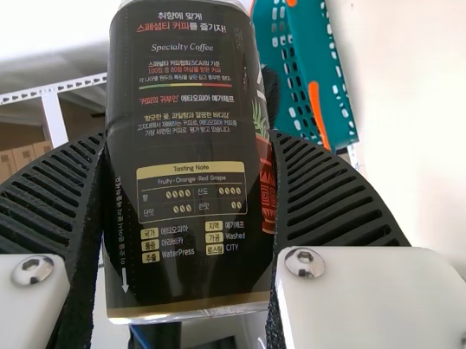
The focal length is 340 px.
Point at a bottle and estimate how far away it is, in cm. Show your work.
Pixel: (189, 150)
Edges: (106, 134), (264, 117)
Span in the image = √((264 − 106)² + (134 − 117)²) = 159 px
Actual span ≈ 4.9 cm
Depth = focal length × actual span / span in the image = 340 × 4.9 / 159 = 10.5 cm
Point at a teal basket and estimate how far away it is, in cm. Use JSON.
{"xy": [314, 62], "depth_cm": 53.2}
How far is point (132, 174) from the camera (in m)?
0.096
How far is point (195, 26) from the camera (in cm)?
10.9
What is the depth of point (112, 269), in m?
0.095
